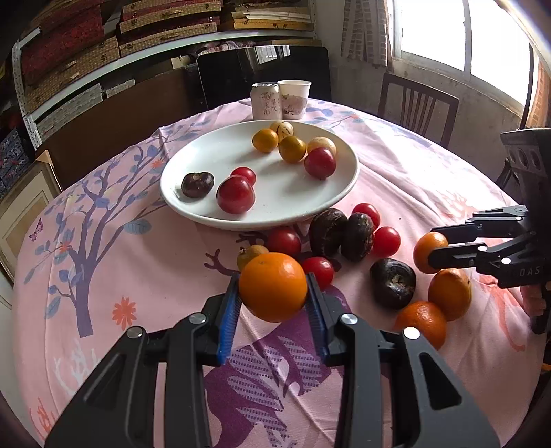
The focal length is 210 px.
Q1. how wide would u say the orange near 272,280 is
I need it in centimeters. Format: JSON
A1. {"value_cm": 3.5}

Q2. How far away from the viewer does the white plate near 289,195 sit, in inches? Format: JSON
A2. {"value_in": 9.6}

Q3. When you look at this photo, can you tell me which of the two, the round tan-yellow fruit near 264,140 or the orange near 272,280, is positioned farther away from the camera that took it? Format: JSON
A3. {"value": "round tan-yellow fruit"}

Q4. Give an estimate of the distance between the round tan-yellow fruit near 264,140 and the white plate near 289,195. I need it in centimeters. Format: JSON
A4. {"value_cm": 10.8}

